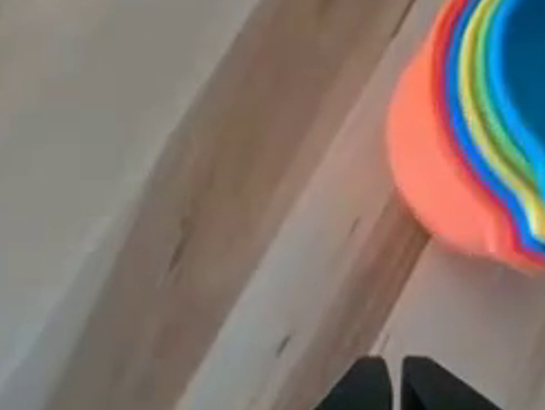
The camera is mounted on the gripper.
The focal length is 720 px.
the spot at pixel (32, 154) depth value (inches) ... 9
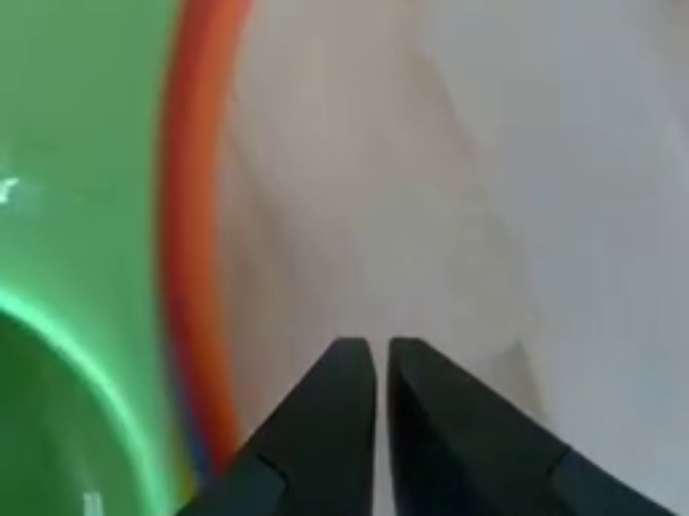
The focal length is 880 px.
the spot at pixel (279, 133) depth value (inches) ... 7
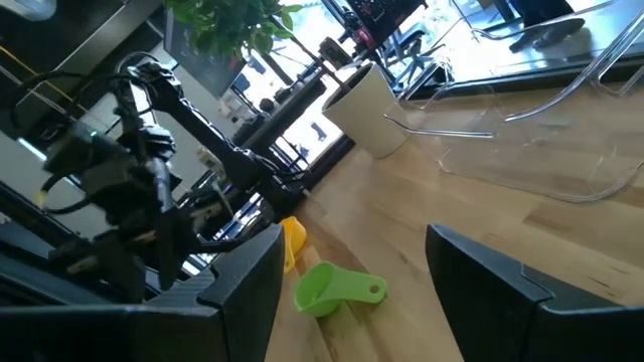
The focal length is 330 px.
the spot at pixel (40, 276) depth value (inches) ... 93
